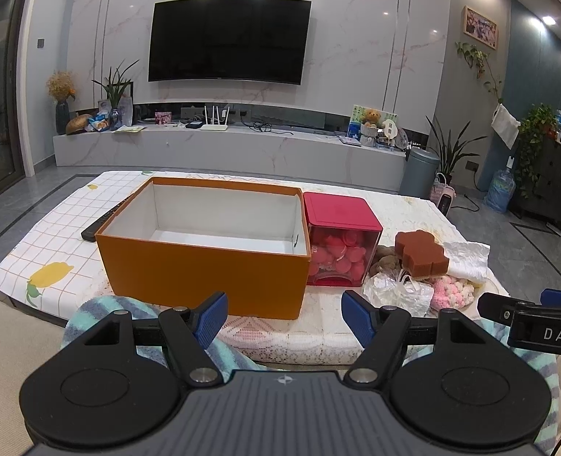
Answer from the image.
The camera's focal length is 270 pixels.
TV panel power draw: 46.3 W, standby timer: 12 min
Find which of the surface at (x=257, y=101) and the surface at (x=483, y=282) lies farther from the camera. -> surface at (x=257, y=101)
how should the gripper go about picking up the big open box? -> Pinch one of its thin upright walls from above, and lift slowly so it doesn't tip.
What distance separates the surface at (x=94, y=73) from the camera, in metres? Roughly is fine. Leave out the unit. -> 1.7
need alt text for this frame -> A wrist camera view of a living room, with an open box and a pile of soft items on a quilted mat below a wall-mounted TV.
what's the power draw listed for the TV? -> The TV's listed power draw is 46.3 W.
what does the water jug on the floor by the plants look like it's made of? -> Clear bluish plastic
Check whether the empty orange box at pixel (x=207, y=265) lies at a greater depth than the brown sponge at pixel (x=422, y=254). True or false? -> false
